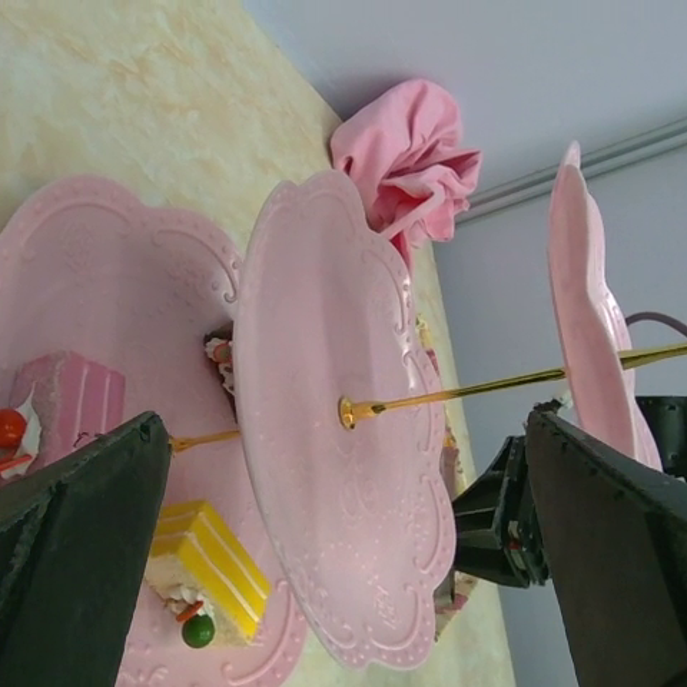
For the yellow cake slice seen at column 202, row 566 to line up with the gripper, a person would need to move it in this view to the right.
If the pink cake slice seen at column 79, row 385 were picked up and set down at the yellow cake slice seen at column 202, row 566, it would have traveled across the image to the right.
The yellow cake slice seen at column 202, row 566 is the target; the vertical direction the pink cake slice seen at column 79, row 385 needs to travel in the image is down.
